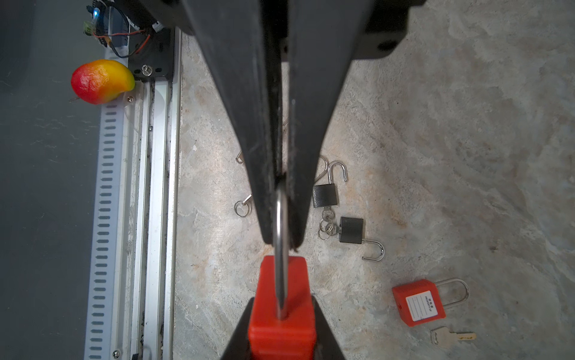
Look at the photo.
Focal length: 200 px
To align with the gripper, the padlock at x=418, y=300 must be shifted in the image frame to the left.
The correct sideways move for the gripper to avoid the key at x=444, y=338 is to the left.
